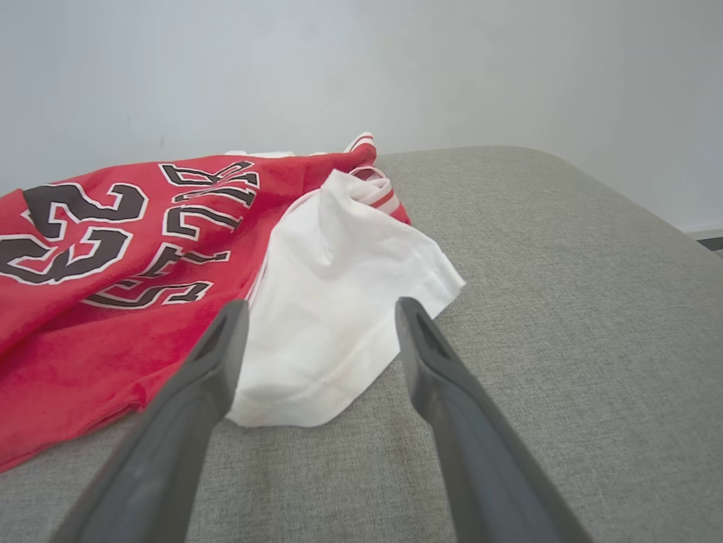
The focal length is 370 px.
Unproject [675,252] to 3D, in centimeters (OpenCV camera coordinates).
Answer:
(22.3, -1.3, 27.1)

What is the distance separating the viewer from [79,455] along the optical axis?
0.463 feet

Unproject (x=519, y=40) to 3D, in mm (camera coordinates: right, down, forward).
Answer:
(222, -325, 551)

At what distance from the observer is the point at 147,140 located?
521 millimetres

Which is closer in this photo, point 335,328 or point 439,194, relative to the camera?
point 335,328

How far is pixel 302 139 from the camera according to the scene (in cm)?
56.4

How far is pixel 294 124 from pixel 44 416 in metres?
0.496

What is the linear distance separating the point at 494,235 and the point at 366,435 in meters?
0.178

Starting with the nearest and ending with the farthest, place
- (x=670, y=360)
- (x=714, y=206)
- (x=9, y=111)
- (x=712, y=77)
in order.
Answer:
(x=670, y=360) → (x=9, y=111) → (x=712, y=77) → (x=714, y=206)

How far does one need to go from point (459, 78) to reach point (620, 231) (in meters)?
0.374

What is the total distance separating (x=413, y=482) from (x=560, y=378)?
0.088 meters

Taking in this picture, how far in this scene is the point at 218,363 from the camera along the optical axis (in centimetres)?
8.3

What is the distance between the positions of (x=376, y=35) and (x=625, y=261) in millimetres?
431

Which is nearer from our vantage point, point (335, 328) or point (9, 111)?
point (335, 328)

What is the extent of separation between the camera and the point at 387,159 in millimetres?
408

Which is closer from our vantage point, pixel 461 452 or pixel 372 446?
pixel 461 452

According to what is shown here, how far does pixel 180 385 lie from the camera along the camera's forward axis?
0.246 ft

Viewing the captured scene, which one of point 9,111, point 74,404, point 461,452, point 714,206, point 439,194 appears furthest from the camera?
point 714,206

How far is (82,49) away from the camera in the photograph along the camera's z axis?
44.9cm

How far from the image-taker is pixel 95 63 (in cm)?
46.0

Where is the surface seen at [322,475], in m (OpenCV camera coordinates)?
(-0.015, 0.081, 0.140)

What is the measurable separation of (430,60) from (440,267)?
0.472m

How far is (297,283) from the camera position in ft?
0.553
